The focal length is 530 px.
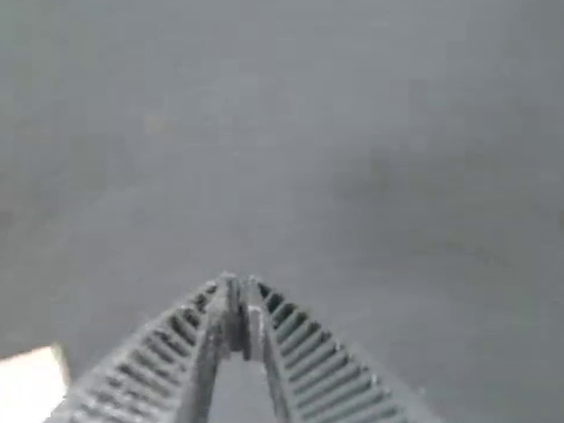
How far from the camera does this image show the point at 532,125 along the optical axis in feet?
0.637

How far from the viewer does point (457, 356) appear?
183mm

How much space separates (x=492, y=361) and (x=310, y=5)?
14.2 cm

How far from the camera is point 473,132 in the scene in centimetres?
19.4

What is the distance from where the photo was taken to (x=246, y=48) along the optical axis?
0.197 metres

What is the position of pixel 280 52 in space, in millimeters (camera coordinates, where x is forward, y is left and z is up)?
(197, 0, 58)

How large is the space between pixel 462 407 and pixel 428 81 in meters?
0.114

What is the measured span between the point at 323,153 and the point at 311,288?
48 millimetres

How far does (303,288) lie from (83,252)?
3.08 inches

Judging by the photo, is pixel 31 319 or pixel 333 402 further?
pixel 31 319

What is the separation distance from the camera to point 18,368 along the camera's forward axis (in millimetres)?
181

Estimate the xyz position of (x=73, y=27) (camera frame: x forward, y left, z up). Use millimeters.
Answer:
(198, 77, 68)

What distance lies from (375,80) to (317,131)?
28 mm

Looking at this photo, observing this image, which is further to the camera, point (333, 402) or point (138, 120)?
point (138, 120)

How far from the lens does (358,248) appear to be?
18.8 cm

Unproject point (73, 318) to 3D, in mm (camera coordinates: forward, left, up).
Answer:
(184, 72, -37)

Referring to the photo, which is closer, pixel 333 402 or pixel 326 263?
pixel 333 402

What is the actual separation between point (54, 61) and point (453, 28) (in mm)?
146

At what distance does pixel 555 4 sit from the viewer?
200 mm

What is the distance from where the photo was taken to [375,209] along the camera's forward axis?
190 millimetres

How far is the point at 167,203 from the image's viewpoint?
18.9 centimetres
